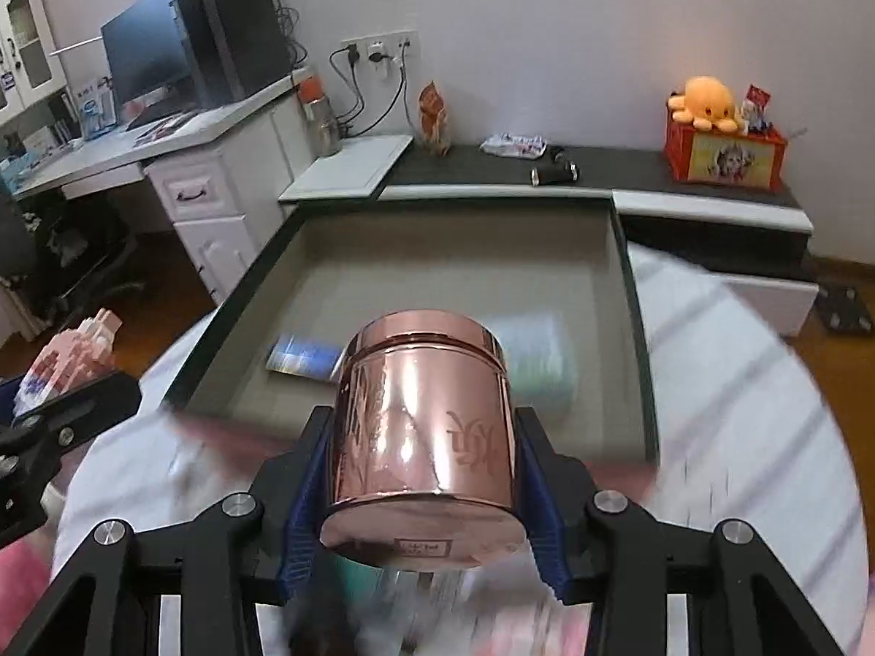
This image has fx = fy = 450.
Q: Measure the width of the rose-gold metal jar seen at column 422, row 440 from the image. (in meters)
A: 0.042 m.
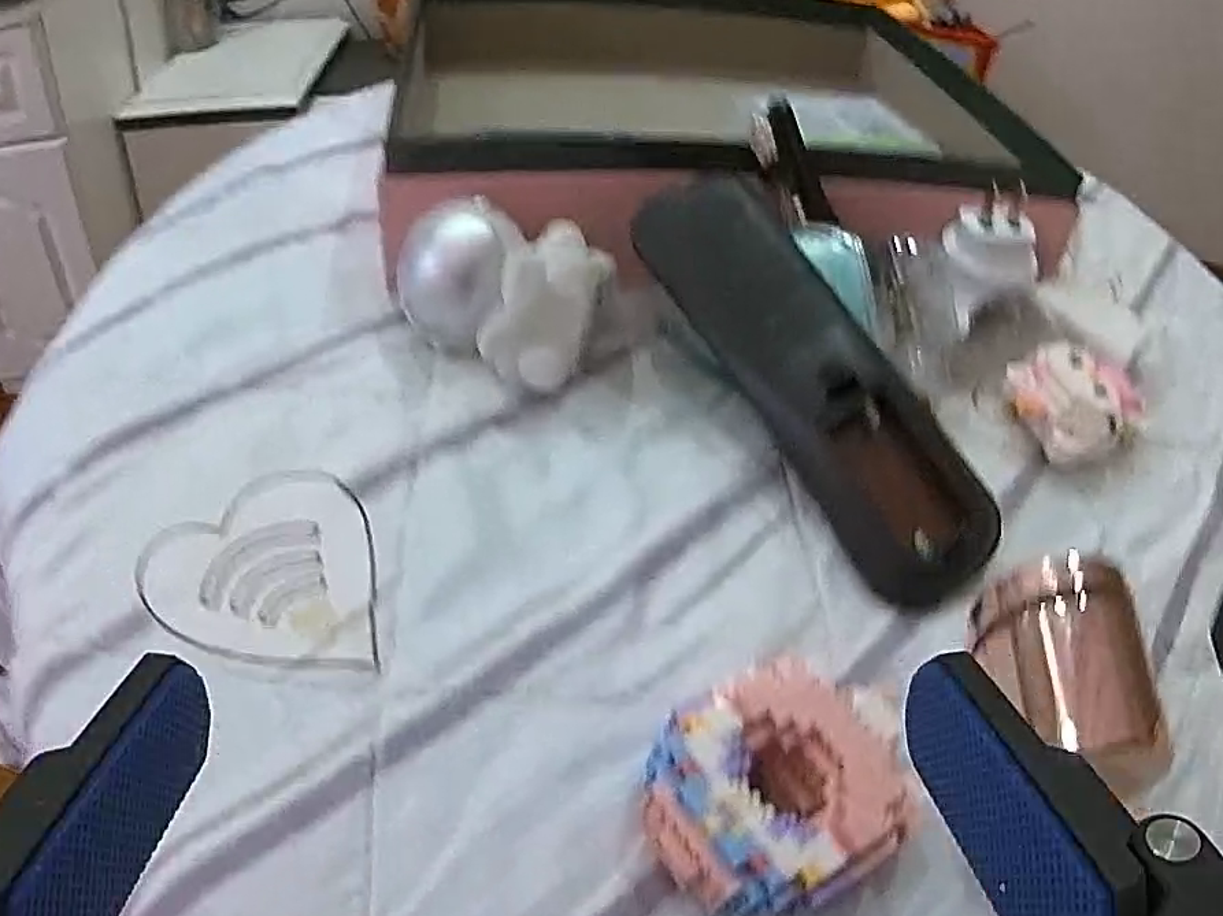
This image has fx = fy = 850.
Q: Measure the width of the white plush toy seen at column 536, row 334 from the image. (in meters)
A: 0.029 m.
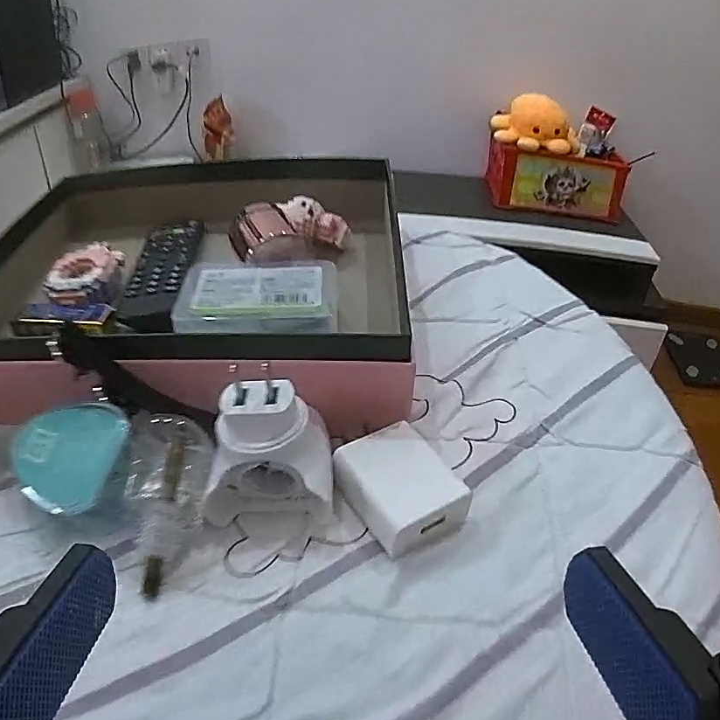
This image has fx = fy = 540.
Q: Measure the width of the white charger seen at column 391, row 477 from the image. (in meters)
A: 0.042 m.
